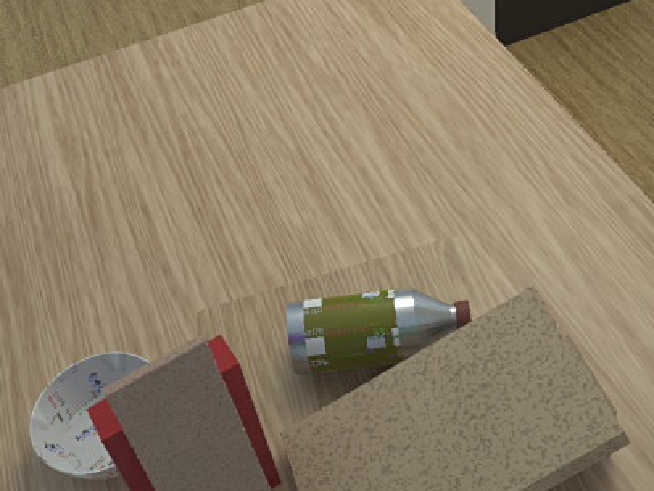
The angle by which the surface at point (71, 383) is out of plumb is 20 degrees.
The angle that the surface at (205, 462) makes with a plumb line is 12 degrees.
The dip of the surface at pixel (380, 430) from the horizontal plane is 20 degrees.
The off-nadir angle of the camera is 42 degrees.
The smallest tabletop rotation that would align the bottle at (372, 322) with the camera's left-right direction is 2 degrees.
